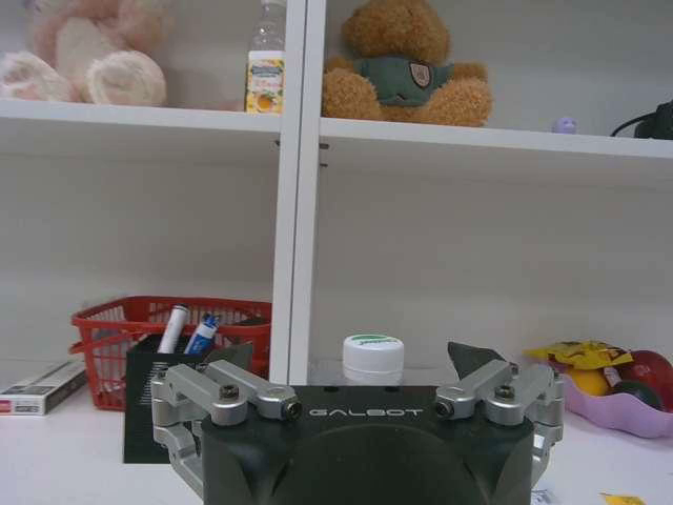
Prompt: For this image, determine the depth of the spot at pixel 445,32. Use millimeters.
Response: 571 millimeters

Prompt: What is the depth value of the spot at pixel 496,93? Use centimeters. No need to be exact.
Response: 64 centimeters

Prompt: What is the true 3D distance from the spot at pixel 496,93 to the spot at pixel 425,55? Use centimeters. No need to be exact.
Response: 16 centimeters

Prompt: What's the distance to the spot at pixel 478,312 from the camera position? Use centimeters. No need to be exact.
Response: 66 centimeters

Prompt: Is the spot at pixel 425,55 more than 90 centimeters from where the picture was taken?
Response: Nope

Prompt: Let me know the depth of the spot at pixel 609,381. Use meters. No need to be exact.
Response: 0.56 meters

